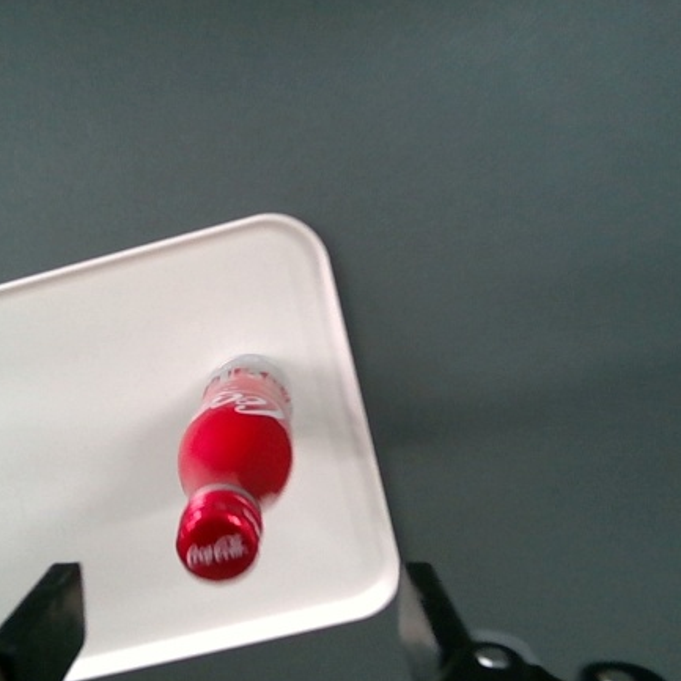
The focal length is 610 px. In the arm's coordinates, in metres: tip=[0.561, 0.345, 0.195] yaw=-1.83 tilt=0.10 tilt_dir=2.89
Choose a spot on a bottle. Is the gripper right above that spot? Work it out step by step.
Bottle: pixel (236, 450)
Where the gripper would land: (239, 542)
Gap right in the image ≈ -0.004 m
Gap up in the image ≈ 0.009 m
Image right, in the arm's axes = (cos(yaw), sin(yaw)) = (cos(-1.83), sin(-1.83)) = (-0.256, -0.967)
Image up, in the arm's axes = (-sin(yaw), cos(yaw)) = (0.967, -0.256)
Move = gap right × image right + gap up × image up = -0.004 × (-0.256, -0.967) + 0.009 × (0.967, -0.256) = (0.010, 0.002) m
Target = tip + move = (0.561, 0.345) + (0.010, 0.002) = (0.571, 0.347) m
Distance to move = √(0.010² + 0.002²) = 0.010 m
Lined up (within 0.02 m)? 0.010 < 0.02, so yes
